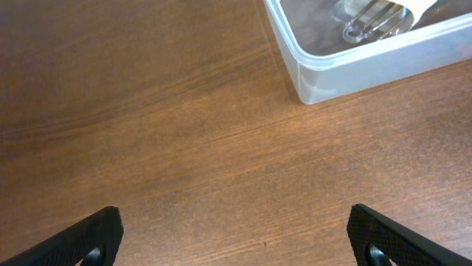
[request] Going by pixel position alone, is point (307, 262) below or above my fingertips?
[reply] In the picture, point (307, 262) is below the fingertips.
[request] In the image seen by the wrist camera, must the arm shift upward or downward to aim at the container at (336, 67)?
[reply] Up, in its own frame.
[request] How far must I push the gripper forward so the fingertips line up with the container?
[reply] 0.088 m.
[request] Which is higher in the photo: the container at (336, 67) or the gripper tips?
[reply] The container at (336, 67) is higher in the photo.
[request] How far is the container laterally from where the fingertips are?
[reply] Should be 0.066 m right.
